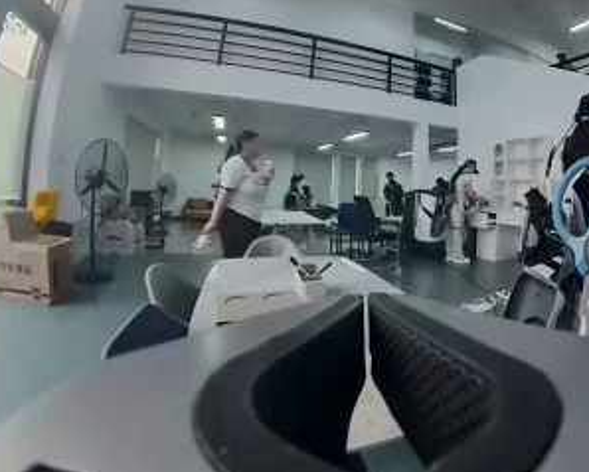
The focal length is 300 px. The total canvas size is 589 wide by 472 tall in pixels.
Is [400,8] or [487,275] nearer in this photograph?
[487,275]

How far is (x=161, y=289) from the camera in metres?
1.044

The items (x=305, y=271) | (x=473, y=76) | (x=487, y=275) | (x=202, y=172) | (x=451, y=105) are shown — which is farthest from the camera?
(x=202, y=172)

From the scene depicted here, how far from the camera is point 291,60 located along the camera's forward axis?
13.519 ft

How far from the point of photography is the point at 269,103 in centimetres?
409.9

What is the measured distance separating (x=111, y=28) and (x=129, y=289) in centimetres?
339.1

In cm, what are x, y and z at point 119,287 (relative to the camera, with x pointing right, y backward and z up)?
(-176.6, -304.2, -58.7)

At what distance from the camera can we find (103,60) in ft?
11.096

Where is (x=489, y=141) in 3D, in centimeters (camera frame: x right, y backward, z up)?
(304.8, -388.5, 135.3)

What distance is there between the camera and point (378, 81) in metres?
4.430

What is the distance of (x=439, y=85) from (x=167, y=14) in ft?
16.314

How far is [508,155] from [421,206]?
154.3 cm

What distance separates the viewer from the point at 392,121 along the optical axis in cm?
458.8

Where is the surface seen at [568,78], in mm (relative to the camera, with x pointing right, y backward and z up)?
(3527, -2463, 1825)

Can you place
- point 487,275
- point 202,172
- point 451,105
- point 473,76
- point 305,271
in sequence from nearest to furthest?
point 305,271 < point 487,275 < point 473,76 < point 451,105 < point 202,172

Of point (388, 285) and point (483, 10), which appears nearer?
point (388, 285)

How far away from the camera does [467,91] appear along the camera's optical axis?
13.687 feet

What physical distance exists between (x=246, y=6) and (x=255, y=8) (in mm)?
162

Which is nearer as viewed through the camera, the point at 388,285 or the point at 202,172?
the point at 388,285

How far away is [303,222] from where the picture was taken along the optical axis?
2784mm

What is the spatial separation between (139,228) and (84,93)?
77.06 inches

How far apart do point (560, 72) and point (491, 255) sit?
109.33 inches

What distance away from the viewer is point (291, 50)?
4072 mm
